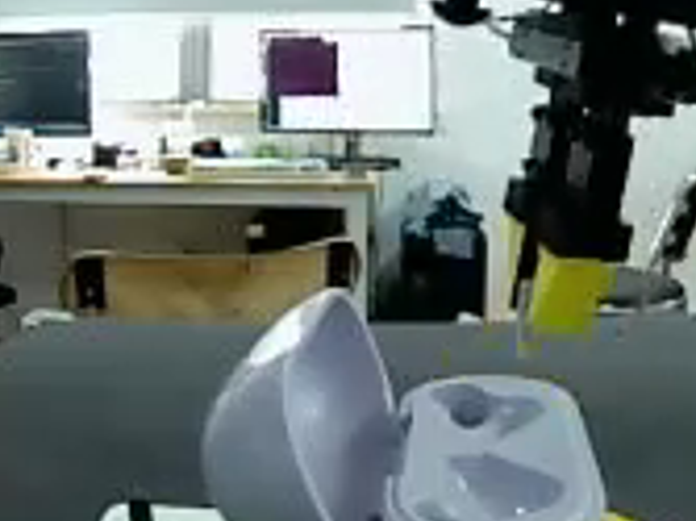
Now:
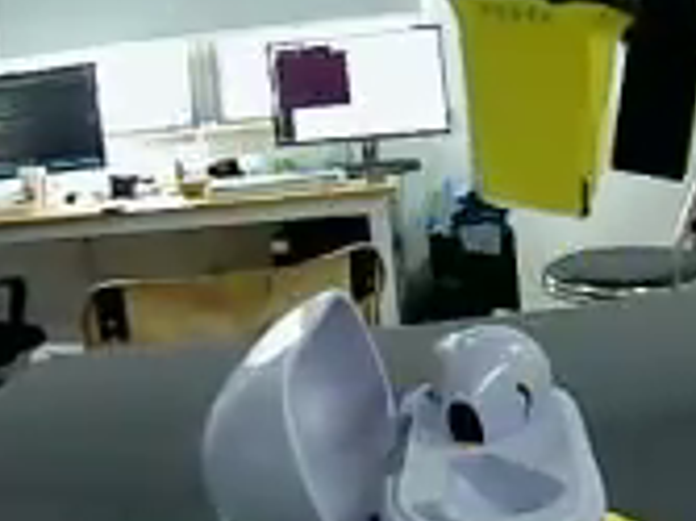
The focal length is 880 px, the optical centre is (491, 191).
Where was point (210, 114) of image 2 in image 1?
[198, 93]
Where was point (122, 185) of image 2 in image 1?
[105, 154]
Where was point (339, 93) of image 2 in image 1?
[328, 85]
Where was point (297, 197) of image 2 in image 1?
[278, 184]
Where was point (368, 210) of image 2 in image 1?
[347, 203]
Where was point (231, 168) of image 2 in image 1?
[214, 148]
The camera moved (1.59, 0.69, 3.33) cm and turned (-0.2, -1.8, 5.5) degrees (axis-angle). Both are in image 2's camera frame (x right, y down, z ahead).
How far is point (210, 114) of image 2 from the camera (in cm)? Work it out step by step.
Match in image 1: (198, 93)
Lens distortion: too large to triangulate
Depth by eye ≈ 279.2 cm
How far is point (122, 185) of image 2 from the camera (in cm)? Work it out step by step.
Match in image 1: (105, 154)
Lens distortion: too large to triangulate
Depth by eye ≈ 242.3 cm
